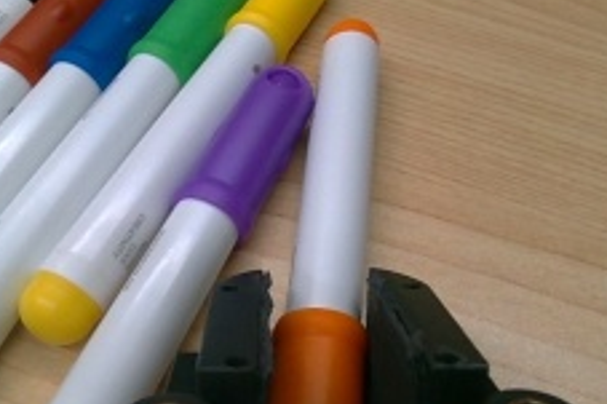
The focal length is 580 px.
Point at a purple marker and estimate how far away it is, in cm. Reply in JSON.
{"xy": [239, 169], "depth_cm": 12.3}
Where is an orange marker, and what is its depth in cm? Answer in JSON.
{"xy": [332, 199], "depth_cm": 10.1}
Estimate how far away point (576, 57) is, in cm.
16.0
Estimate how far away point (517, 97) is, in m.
0.153
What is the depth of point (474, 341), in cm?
11.8
